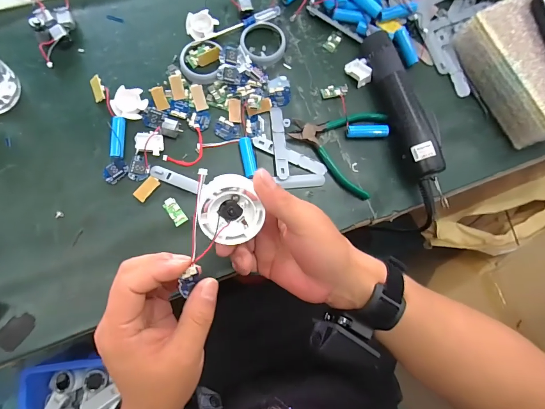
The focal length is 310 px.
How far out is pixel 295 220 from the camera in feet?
0.823

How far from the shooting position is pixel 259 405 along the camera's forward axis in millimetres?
350

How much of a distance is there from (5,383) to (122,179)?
1.036 meters

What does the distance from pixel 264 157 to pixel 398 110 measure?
16.9 cm

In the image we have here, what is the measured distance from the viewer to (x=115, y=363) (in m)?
0.217

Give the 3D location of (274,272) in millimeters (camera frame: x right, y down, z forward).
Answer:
(1, 68, 312)

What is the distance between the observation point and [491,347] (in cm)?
29.9

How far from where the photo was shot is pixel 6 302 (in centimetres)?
30.8

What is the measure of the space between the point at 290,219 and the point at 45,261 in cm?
27.7

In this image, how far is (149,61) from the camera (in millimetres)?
385

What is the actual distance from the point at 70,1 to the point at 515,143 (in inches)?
22.93

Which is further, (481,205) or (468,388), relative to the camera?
(481,205)

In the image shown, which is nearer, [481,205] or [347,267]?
[347,267]

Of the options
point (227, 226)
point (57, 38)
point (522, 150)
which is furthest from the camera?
point (522, 150)

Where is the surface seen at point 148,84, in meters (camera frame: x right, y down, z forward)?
(-0.154, -0.148, 0.374)

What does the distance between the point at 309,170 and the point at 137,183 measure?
8.09 inches

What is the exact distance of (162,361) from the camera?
0.226 metres

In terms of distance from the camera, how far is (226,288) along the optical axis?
0.501 meters

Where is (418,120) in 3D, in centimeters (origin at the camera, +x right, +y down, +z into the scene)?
(16.9, -9.9, 38.1)

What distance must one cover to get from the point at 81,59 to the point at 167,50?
0.107 metres

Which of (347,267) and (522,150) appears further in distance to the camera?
(522,150)

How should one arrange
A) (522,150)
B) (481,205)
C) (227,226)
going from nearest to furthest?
(227,226)
(522,150)
(481,205)

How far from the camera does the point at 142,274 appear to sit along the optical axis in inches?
8.68
